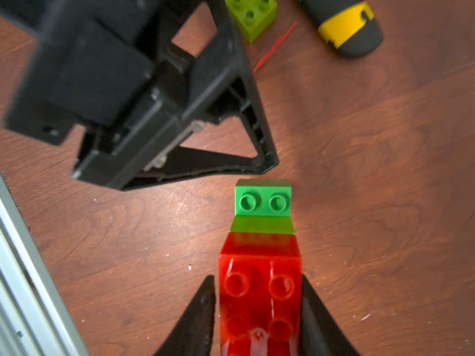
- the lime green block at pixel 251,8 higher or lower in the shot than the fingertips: higher
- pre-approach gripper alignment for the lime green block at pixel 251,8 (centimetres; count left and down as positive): [0.6, -12.6]
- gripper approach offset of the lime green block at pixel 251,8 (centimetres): 14.6
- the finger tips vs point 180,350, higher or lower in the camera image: higher
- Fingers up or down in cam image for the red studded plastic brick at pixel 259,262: up
